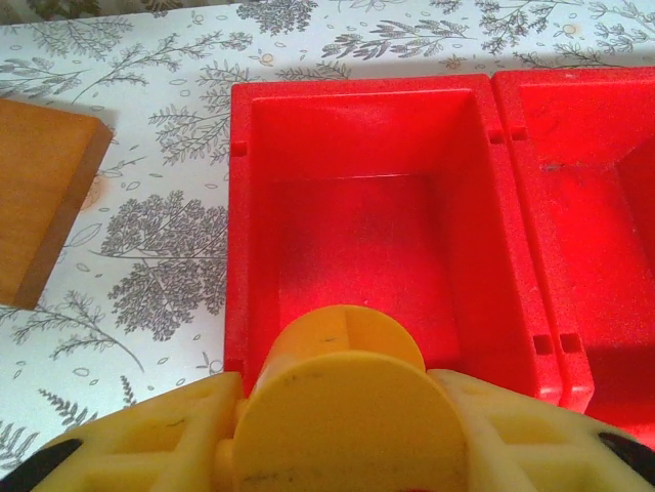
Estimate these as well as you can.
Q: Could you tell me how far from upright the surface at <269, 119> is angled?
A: Around 3°
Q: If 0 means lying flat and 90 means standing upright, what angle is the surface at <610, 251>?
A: Around 0°
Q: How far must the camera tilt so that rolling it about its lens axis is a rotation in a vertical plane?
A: Around 72°
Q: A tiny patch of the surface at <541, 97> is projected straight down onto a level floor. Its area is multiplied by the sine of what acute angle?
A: Around 3°
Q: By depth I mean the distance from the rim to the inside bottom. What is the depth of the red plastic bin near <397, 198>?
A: Around 74 mm
